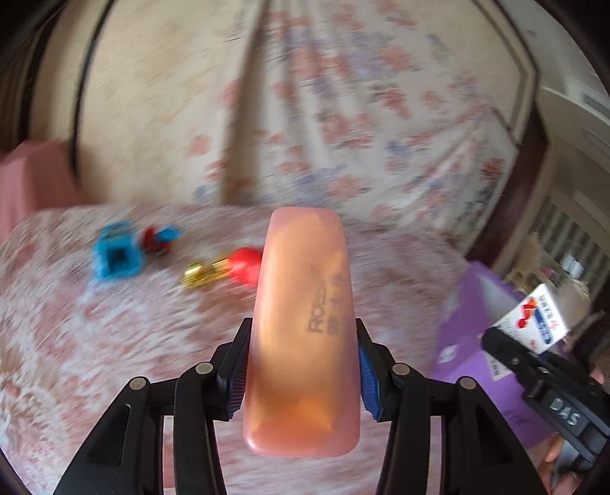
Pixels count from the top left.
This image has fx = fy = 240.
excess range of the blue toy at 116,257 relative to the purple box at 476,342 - 0.05 m.
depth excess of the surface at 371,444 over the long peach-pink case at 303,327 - 0.08 m.
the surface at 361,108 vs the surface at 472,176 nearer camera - The surface at 361,108.
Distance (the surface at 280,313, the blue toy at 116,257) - 0.28 m.
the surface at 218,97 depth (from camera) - 0.46 m.
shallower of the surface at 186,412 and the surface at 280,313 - The surface at 186,412.
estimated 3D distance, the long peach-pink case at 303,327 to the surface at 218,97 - 0.61 m.
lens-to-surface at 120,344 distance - 0.18 m.
